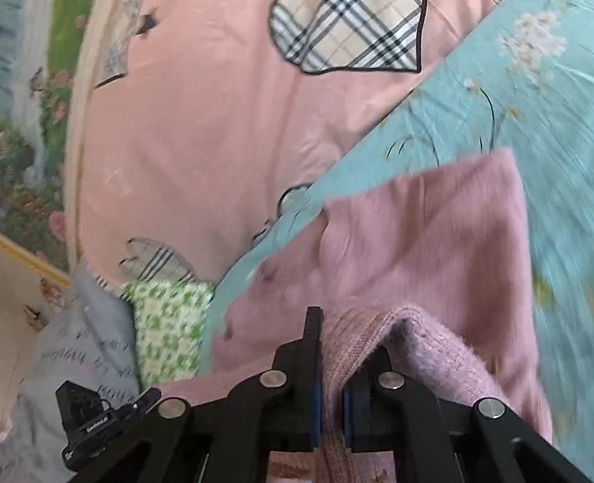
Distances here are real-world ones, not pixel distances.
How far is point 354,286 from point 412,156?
0.134 m

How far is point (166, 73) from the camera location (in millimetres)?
329

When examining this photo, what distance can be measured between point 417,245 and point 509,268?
84 mm

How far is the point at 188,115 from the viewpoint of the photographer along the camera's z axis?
0.367 meters

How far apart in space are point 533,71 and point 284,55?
0.814 ft

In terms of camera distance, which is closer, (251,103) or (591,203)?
(591,203)

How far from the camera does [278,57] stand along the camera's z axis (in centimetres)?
31.4

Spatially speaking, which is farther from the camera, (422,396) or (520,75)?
(520,75)

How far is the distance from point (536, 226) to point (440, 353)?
0.142m

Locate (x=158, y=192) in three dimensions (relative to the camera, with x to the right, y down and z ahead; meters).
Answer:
(-0.211, -0.073, 0.462)

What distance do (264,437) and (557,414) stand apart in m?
0.164

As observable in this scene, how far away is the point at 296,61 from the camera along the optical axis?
316 mm

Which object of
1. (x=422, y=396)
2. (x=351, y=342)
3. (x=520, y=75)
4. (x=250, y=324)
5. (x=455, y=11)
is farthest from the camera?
(x=250, y=324)

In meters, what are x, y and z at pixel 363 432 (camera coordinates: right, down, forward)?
(0.014, 0.045, 0.066)

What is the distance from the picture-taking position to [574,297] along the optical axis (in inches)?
5.29

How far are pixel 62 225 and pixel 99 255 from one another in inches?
19.84

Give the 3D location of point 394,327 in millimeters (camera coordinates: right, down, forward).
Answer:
(30, 27, 96)

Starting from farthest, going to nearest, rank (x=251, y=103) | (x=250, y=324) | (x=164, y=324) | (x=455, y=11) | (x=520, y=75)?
1. (x=164, y=324)
2. (x=250, y=324)
3. (x=251, y=103)
4. (x=455, y=11)
5. (x=520, y=75)

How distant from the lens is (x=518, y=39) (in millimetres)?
191

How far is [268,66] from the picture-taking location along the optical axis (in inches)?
12.67

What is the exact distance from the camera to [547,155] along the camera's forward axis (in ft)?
0.541

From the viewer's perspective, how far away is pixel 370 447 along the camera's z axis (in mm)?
66

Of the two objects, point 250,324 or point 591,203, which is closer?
point 591,203
